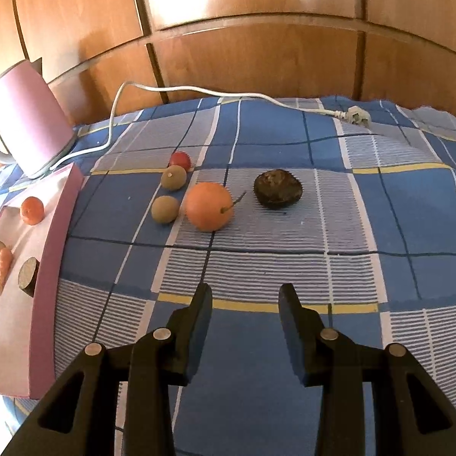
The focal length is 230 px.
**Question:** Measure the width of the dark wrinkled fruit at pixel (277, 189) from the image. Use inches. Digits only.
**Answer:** 1.6

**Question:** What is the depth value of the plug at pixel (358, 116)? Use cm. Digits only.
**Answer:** 27.5

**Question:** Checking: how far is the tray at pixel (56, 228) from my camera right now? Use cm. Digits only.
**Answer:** 18.5

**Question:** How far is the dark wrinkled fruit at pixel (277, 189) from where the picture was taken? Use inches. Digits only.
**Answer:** 7.8

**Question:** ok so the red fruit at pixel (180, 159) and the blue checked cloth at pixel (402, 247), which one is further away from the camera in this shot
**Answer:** red fruit

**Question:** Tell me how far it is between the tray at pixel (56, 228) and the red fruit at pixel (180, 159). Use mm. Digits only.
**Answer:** 158

